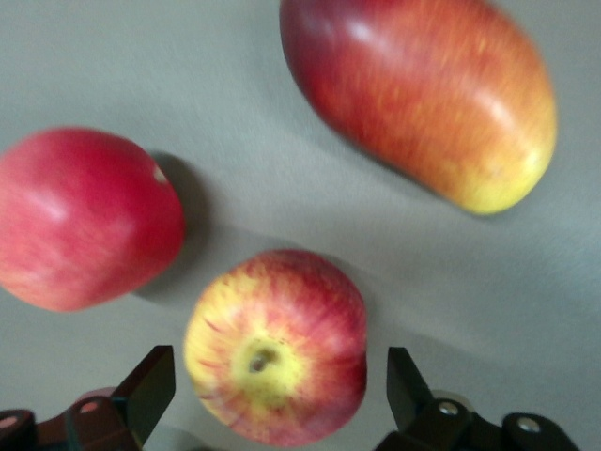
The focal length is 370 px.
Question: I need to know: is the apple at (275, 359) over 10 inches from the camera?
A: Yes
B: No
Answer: B

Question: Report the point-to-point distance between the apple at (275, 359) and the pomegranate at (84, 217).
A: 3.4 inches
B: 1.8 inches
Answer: A

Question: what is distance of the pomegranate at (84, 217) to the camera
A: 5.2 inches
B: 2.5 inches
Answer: A

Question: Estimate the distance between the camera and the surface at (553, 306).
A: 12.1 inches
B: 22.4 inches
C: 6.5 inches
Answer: C

